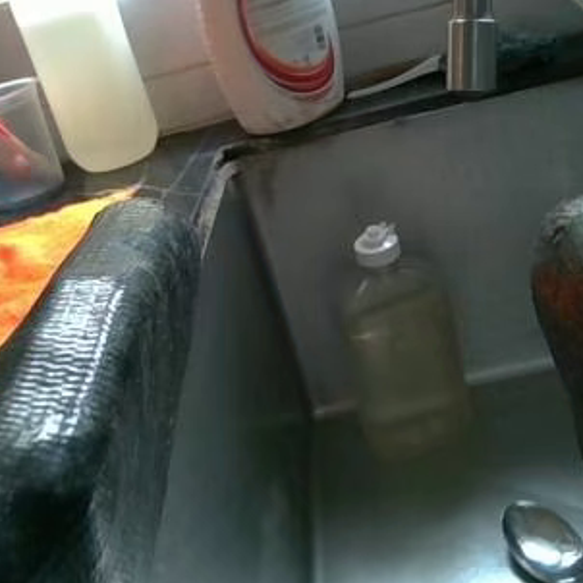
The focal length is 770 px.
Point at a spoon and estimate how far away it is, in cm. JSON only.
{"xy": [549, 545], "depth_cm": 43.9}
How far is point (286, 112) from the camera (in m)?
0.520
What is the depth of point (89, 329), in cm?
6.5
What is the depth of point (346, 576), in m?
0.461
